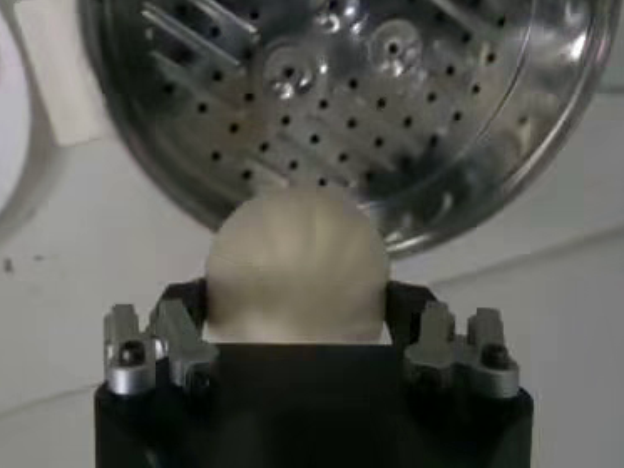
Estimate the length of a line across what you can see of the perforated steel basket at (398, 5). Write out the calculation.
Real size: about 28.7 cm
Edges: (89, 55), (604, 55)
Size in pixels = 604 - 89 = 515 px
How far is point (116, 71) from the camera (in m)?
0.300
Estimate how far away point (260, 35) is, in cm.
35.7
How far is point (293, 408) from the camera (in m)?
0.139
